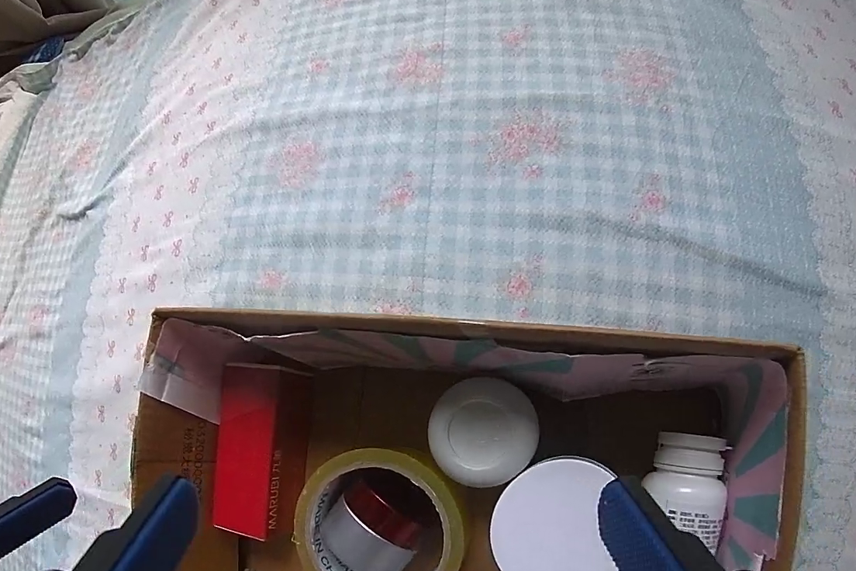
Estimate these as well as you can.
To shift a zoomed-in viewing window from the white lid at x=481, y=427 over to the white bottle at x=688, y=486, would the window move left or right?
right

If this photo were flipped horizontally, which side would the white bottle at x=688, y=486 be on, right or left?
left

